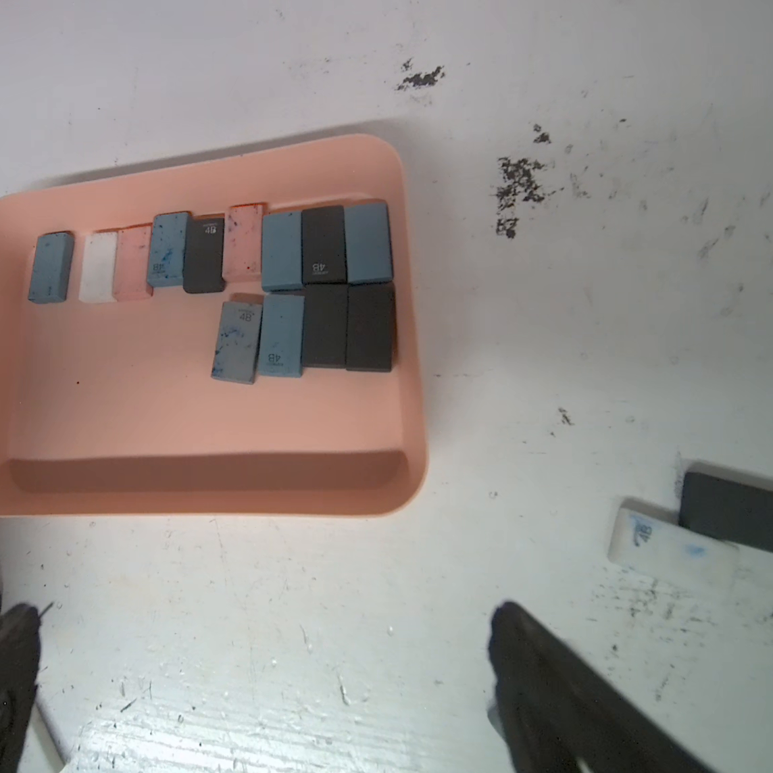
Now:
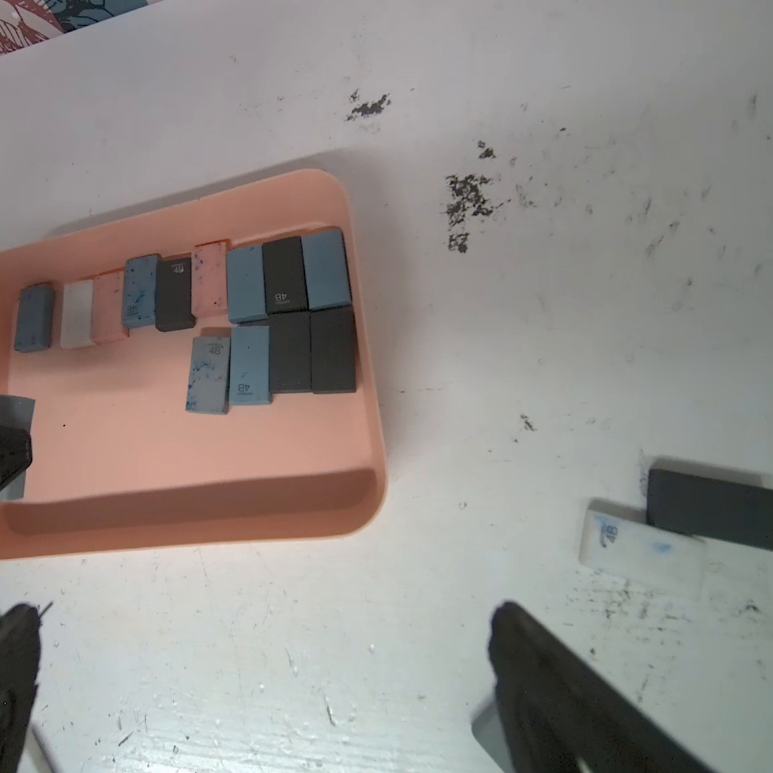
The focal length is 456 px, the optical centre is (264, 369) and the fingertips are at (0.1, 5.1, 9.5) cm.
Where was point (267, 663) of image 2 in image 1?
[281, 639]
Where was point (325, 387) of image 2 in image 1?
[359, 364]
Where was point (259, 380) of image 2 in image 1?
[291, 352]
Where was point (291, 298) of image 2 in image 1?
[329, 269]
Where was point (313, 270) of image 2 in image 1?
[354, 243]
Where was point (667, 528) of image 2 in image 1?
[700, 531]
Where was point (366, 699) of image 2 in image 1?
[381, 680]
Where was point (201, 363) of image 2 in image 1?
[230, 329]
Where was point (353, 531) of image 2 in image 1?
[379, 513]
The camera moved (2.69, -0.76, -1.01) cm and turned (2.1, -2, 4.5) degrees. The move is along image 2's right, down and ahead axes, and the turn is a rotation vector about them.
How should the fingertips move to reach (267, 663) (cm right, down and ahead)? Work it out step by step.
Same point in image 1: (281, 639)
Lens distortion: small
With the camera's turn undone = (281, 639) rotated by (-2.1, 2, -4.5) degrees = (320, 660)
Disparity in x = 320 - 267 = 53 px
Pixels from centre = 320 - 264 = 56 px
Depth = (focal length * move right - pixels from centre * move ahead) / disparity = (456 * 2.69 - 56 * (-1.01)) / 53 = (1226.64 - (-56.56)) / 53 = 1283.2 / 53 = 24.2 cm
Right of the camera ~ 0.1 cm
Down from the camera ~ 14.6 cm
Offset = (right, down, depth) - fingertips = (0.1, 14.6, 24.2) - (0.1, 5.1, 9.5) = (0.0, 9.5, 14.7) cm
Between the fingers? no
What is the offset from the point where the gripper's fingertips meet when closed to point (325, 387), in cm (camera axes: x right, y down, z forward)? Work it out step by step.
Same point in image 1: (359, 364)
Lens distortion: small
With the camera's turn undone = (359, 364) rotated by (-2.1, 2, -4.5) degrees = (376, 373)
Disparity in x = 376 - 325 = 51 px
Pixels from centre = 376 - 264 = 112 px
Depth = (focal length * move right - pixels from centre * move ahead) / disparity = (456 * 2.69 - 112 * (-1.01)) / 51 = (1226.64 - (-113.12)) / 51 = 1339.76 / 51 = 26.3 cm
Right of the camera = (x - centre x) * depth / focal length = (325 - 264) * 26.3 / 456 = 3.5 cm
Down from the camera = (y - centre y) * depth / focal length = (387 - 369) * 26.3 / 456 = 1.0 cm
Offset = (right, down, depth) - fingertips = (3.5, 1.0, 26.3) - (0.1, 5.1, 9.5) = (3.4, -4.1, 16.8) cm
Between the fingers? no
